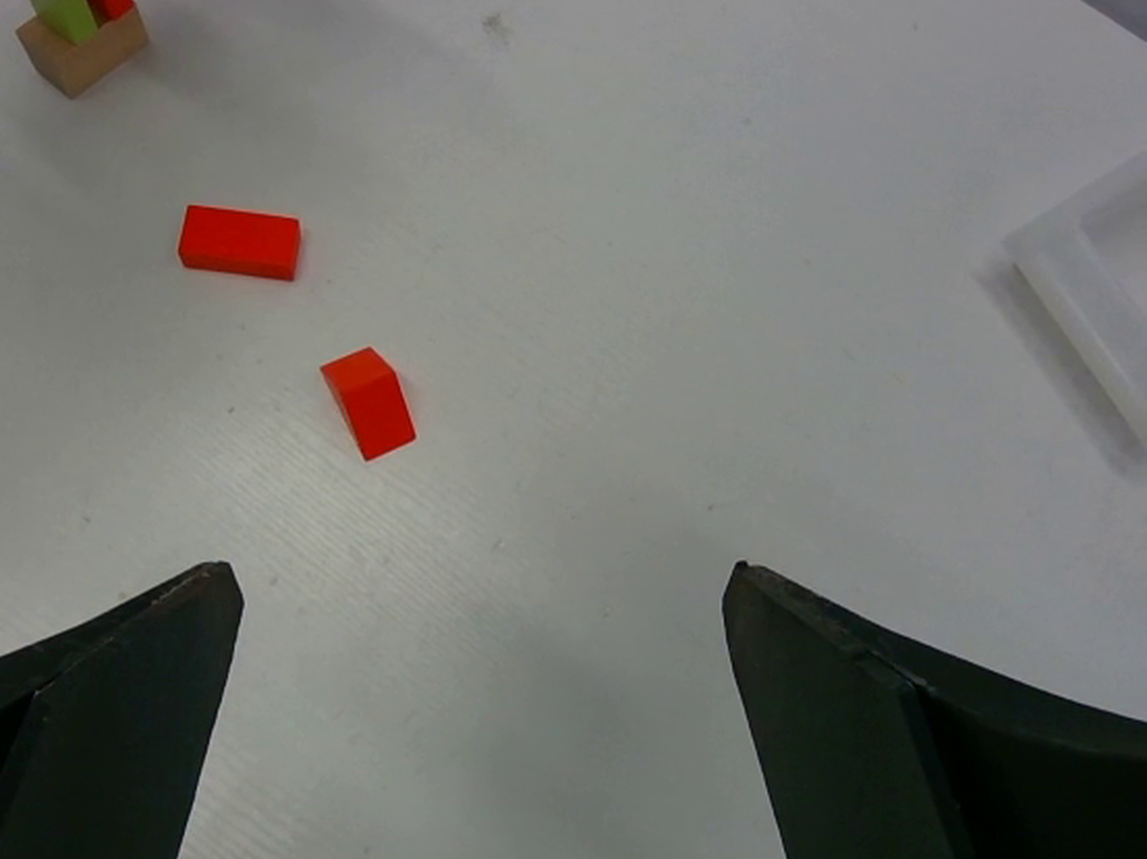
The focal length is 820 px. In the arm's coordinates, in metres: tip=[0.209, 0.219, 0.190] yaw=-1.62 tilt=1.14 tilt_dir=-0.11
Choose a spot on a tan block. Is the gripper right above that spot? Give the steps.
Tan block: pixel (65, 65)
Where the gripper would land: (425, 652)
Error right in the picture ≈ -0.167 m
Error up in the picture ≈ 0.256 m
Picture right, in the arm's axes = (cos(yaw), sin(yaw)) = (cos(-1.62), sin(-1.62)) = (-0.049, -0.999)
Picture up, in the arm's axes = (-sin(yaw), cos(yaw)) = (0.999, -0.049)
Move = error right * picture right + error up * picture up = -0.167 * (-0.049, -0.999) + 0.256 * (0.999, -0.049) = (0.264, 0.154) m
New position = tip + move = (0.209, 0.219) + (0.264, 0.154) = (0.473, 0.373) m
Distance to move = sqrt(0.264^2 + 0.154^2) = 0.306 m
Lined up (within 0.02 m)? 0.306 >= 0.02, so no
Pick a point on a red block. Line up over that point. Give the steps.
Red block: pixel (366, 386)
Where the gripper would land: (425, 652)
Error right in the picture ≈ -0.027 m
Error up in the picture ≈ 0.105 m
Picture right, in the arm's axes = (cos(yaw), sin(yaw)) = (cos(-1.62), sin(-1.62)) = (-0.049, -0.999)
Picture up, in the arm's axes = (-sin(yaw), cos(yaw)) = (0.999, -0.049)
Move = error right * picture right + error up * picture up = -0.027 * (-0.049, -0.999) + 0.105 * (0.999, -0.049) = (0.106, 0.022) m
New position = tip + move = (0.209, 0.219) + (0.106, 0.022) = (0.315, 0.241) m
Distance to move = sqrt(0.106^2 + 0.022^2) = 0.108 m
Lined up before the move (within 0.02 m)? 0.108 >= 0.02, so no
